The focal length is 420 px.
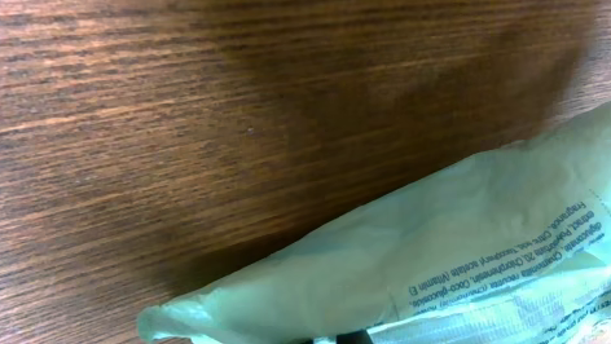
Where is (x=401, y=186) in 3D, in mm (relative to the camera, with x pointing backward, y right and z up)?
(-107, 25, -4)

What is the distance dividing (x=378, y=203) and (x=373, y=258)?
15 mm

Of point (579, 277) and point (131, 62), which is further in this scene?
point (579, 277)

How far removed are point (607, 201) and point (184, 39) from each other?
88 millimetres

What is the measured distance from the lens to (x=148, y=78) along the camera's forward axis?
0.224 feet

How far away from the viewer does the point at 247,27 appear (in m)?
0.07

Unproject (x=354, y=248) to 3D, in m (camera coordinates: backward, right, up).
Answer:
(-0.085, 0.010, -0.016)

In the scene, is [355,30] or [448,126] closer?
[355,30]

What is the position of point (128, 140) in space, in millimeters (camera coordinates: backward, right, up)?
(-71, -29, 5)

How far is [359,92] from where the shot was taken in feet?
0.29

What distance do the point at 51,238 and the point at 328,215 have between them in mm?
56

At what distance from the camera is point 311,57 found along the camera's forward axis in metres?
0.08

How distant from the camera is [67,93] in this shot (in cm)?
6.4

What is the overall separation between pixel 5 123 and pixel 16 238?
0.066ft

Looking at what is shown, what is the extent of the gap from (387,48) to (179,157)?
0.05 m

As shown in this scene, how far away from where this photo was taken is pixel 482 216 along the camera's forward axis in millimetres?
88

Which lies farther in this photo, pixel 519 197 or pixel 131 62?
pixel 519 197

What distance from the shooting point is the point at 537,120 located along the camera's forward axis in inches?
4.76

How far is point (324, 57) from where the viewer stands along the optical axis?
81mm

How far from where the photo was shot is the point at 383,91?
90 mm

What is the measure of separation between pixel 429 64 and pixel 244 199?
50 millimetres
